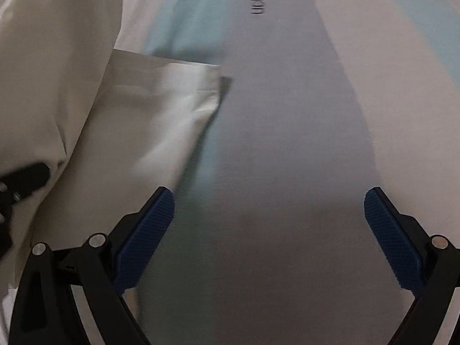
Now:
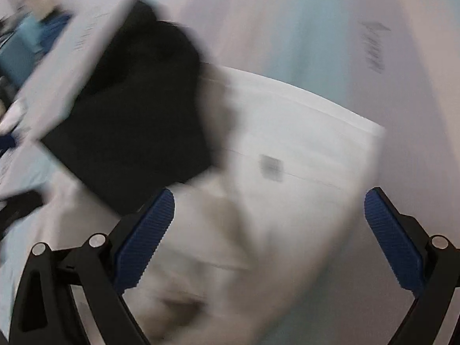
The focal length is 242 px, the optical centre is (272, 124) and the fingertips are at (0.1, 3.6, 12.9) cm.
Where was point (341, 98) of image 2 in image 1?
[217, 46]
